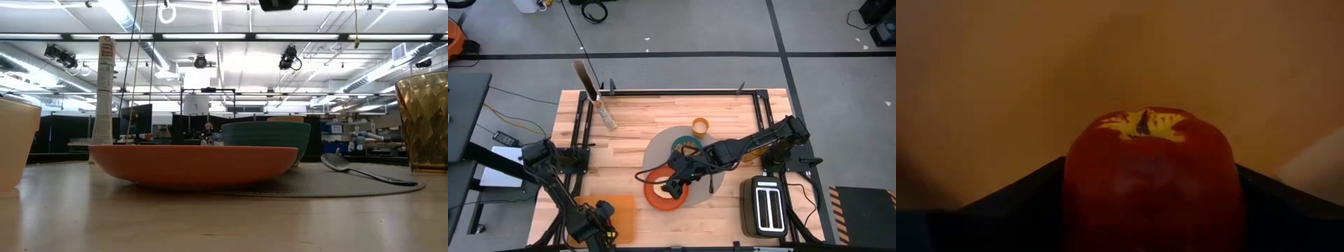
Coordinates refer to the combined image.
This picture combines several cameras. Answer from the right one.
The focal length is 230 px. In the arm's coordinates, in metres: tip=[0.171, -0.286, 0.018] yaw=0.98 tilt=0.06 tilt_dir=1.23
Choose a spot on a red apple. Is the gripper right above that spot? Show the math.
Red apple: at (1151, 183)
Where the gripper would land: (1142, 167)
Offset right in the image ≈ -0.004 m
Offset up in the image ≈ 0.017 m (measured parallel to the ground, though from here the point appears below the landing spot)
Image right, in the arm's axes = (cos(yaw), sin(yaw)) = (cos(0.98), sin(0.98)) = (0.557, 0.830)
Image up, in the arm's axes = (-sin(yaw), cos(yaw)) = (-0.830, 0.557)
Move = offset right · image right + offset up · image up = -0.004 · (0.557, 0.830) + 0.017 · (-0.830, 0.557) = (-0.016, 0.006) m
Goal = tip + move = (0.171, -0.286) + (-0.016, 0.006) = (0.155, -0.280) m
Distance to move = √((-0.016)² + 0.006²) = 0.017 m
Lined up (within 0.02 m)? 0.017 < 0.02, so yes
